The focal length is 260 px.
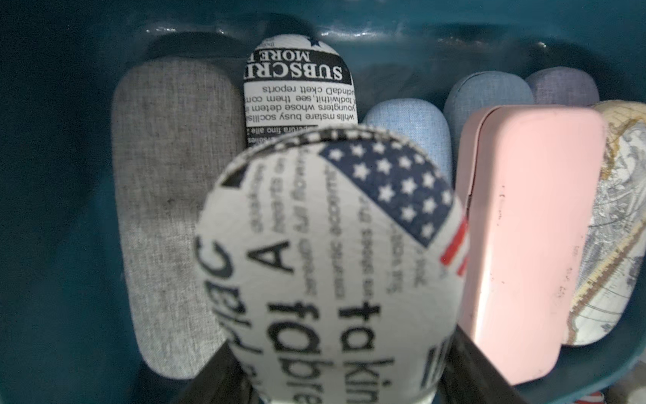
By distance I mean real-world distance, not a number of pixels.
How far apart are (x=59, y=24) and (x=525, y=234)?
0.750 feet

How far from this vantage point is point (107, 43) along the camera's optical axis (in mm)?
132

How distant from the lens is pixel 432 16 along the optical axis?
0.146m

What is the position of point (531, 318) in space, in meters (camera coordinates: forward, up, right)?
(0.141, -0.062, 0.120)

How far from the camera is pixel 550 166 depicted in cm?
11.7

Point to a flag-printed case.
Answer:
(328, 261)

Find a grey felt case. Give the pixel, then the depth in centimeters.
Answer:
(169, 202), 12.4 centimeters

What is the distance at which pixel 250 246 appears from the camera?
0.174 ft

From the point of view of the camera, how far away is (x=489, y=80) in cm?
14.3

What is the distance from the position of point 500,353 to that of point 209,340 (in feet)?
0.524

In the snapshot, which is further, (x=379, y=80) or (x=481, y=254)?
(x=379, y=80)

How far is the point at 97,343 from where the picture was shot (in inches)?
5.22

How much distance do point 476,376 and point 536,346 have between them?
0.126 metres

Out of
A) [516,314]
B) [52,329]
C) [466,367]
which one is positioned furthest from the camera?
[516,314]

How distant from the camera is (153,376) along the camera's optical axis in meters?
0.161

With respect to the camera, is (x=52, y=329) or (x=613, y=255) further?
(x=613, y=255)

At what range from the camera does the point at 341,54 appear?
153mm

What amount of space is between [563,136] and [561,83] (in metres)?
0.076

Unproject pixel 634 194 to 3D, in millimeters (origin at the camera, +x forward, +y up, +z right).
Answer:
(133, 4, 180)
